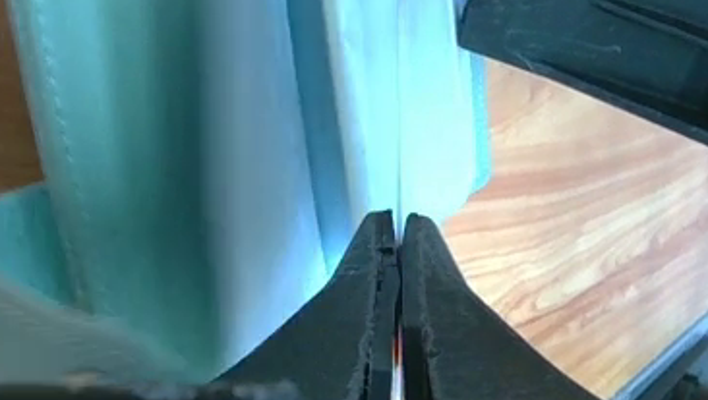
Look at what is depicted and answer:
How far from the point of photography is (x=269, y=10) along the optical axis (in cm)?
16.2

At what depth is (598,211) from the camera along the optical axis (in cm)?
37.8

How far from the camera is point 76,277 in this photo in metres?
0.140

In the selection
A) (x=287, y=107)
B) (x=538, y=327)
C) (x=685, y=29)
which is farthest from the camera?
(x=538, y=327)

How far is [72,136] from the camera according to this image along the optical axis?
0.133 meters

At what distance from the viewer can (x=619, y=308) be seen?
0.425 metres

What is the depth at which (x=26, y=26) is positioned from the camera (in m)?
0.127

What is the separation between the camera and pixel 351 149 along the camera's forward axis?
182 mm

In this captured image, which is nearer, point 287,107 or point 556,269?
point 287,107

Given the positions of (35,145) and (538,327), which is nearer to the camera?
(35,145)

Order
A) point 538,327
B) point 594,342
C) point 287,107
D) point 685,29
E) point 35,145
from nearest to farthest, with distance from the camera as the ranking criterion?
point 35,145
point 287,107
point 685,29
point 538,327
point 594,342

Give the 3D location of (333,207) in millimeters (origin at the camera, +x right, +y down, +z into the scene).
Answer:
(-4, 1, 185)

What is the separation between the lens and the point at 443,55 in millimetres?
215

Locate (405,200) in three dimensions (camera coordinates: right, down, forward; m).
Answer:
(0.013, 0.000, 0.206)

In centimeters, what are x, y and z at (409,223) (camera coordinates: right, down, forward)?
(0.9, 0.4, 13.7)

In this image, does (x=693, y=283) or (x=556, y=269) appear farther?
(x=693, y=283)

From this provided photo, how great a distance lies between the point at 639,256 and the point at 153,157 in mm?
347

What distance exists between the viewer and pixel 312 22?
17.1cm

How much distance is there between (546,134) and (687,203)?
0.230 m

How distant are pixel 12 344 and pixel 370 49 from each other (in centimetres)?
9.4

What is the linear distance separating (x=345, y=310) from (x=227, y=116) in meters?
0.068

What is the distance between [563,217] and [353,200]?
0.180 meters
